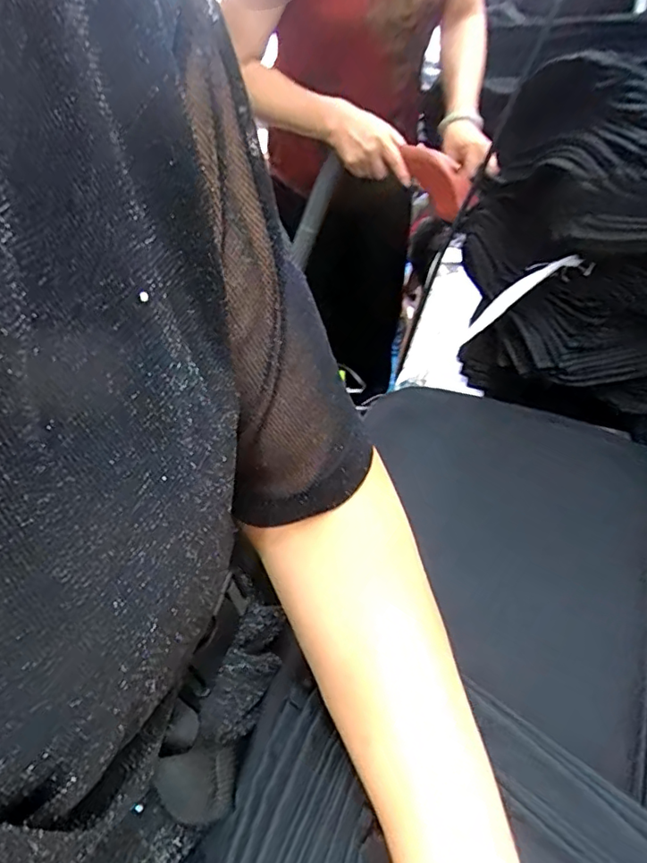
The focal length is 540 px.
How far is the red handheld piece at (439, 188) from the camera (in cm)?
81.6
